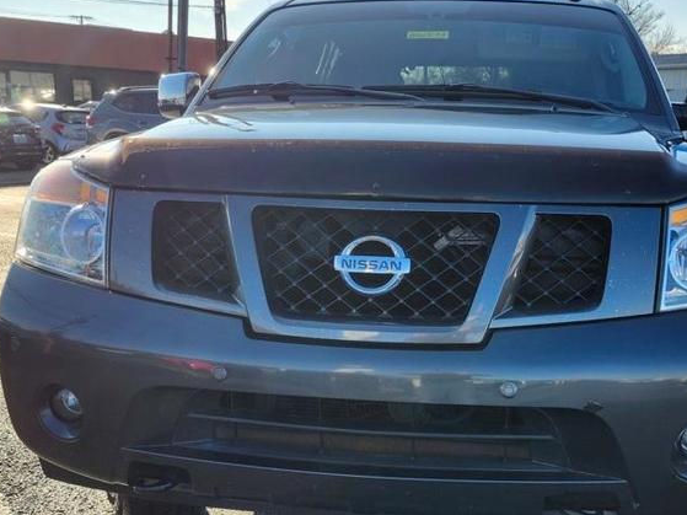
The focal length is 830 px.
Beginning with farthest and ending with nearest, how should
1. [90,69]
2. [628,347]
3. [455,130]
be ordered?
[90,69] > [455,130] > [628,347]

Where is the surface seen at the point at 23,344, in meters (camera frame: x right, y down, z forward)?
(-0.76, 0.21, 2.05)

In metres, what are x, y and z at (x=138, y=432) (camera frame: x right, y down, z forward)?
(-0.47, 0.40, 1.93)

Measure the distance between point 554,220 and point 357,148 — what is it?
1.57 ft

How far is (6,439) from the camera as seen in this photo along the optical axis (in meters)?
3.37

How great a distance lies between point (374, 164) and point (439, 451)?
2.16 feet

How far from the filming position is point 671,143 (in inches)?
93.0

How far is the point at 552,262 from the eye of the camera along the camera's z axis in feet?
6.05

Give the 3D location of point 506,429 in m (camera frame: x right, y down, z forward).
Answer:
(0.36, 0.38, 1.81)

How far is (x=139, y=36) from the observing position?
3929cm

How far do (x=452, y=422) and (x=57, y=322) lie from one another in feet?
3.13

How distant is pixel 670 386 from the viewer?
1721 mm

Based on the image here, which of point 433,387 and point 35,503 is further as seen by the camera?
point 35,503

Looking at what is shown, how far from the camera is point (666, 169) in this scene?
6.24ft

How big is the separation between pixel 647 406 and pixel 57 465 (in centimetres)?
142

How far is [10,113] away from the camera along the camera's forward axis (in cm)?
1867

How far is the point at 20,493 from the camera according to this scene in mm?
2901

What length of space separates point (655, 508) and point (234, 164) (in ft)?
4.03

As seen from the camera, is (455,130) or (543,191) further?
(455,130)

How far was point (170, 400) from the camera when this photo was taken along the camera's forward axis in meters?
1.90

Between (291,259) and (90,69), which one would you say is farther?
(90,69)

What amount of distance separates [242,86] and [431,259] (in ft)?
5.34

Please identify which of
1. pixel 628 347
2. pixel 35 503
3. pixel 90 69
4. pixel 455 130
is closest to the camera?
pixel 628 347
